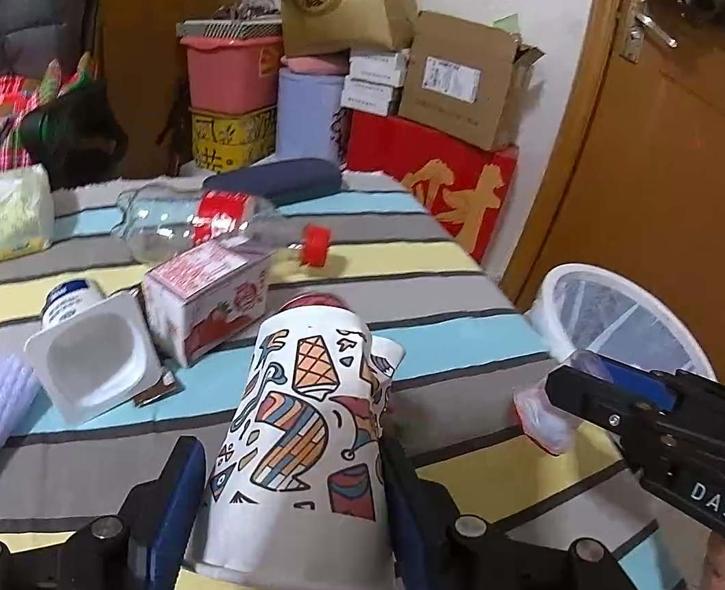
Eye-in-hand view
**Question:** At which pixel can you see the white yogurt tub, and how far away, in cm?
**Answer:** (90,356), 17.0 cm

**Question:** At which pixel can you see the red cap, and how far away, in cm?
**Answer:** (315,246), 28.5 cm

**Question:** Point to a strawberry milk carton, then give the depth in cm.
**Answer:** (207,291), 20.7 cm

